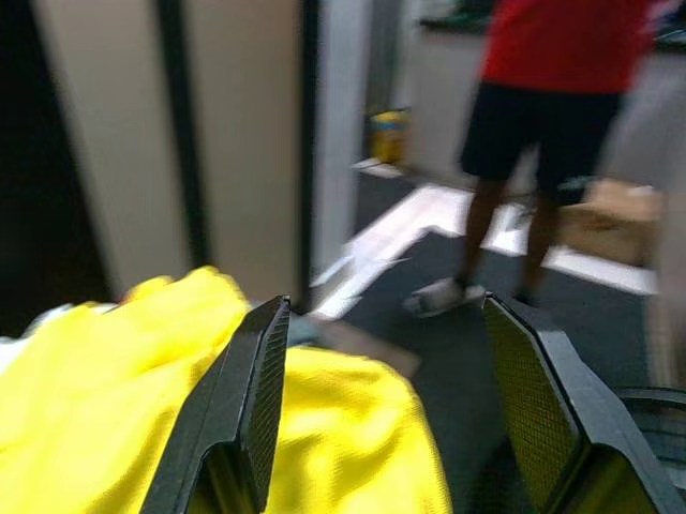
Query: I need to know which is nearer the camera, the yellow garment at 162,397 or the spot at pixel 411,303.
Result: the yellow garment at 162,397
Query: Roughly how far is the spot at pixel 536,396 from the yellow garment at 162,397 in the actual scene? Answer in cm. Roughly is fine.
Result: They're about 13 cm apart.
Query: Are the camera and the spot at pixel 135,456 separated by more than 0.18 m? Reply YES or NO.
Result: NO
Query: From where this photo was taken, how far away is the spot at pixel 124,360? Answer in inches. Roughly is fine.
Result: Approximately 8 in.
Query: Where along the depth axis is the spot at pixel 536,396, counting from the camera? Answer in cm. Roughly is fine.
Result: I'd say 8 cm.
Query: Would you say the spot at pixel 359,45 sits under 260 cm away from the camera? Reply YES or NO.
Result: YES
